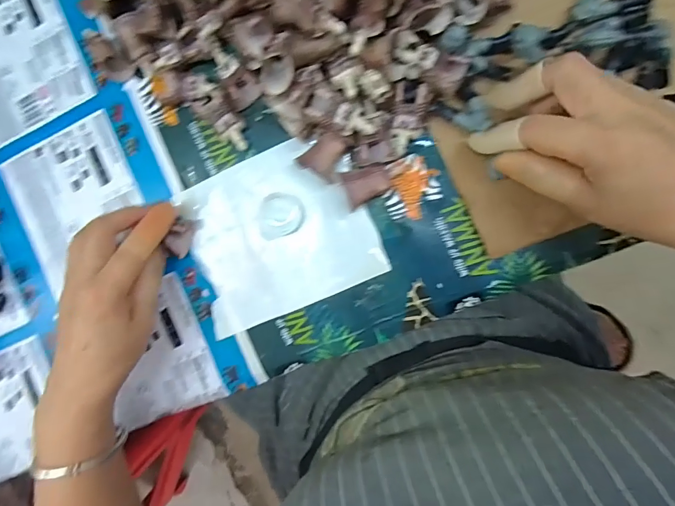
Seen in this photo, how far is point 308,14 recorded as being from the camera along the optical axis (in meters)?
0.245

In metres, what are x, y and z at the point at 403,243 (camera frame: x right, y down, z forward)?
(0.048, -0.008, 0.309)

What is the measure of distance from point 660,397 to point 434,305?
130 millimetres

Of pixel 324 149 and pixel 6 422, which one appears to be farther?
pixel 6 422

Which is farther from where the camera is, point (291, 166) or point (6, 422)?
point (6, 422)

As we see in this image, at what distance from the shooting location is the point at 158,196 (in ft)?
1.027

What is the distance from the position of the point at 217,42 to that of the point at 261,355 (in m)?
0.247

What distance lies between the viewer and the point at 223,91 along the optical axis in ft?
0.948

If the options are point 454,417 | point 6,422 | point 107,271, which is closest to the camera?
point 454,417

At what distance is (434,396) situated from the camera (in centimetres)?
24.5

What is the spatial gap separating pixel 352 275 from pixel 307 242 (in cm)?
4.2

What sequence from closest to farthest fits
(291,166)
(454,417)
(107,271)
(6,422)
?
(454,417)
(107,271)
(291,166)
(6,422)

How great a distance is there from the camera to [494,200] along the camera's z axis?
0.982 feet

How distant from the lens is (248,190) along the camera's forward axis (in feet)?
0.998

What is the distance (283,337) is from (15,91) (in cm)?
31.1

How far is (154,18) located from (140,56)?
0.102ft

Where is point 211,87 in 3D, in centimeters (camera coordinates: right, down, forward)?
(-9.7, -12.8, 29.4)

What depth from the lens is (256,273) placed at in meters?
0.314

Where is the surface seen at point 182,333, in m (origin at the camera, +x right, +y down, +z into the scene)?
(-0.129, 0.066, 0.327)

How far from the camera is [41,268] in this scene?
1.067ft

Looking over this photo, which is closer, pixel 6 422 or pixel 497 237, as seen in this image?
pixel 497 237

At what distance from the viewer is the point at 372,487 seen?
0.210 metres

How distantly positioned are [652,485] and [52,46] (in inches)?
18.11
